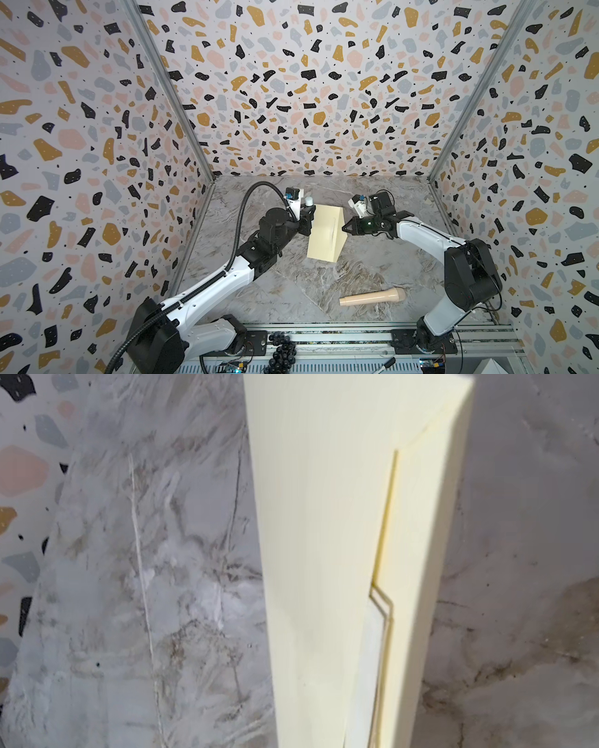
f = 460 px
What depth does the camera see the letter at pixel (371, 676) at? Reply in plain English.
I'd say 0.103 metres.
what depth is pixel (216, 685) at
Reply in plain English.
Roughly 0.328 metres from the viewpoint.
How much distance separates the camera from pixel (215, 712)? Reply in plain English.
Pixel (215, 712) sits about 0.323 metres away.
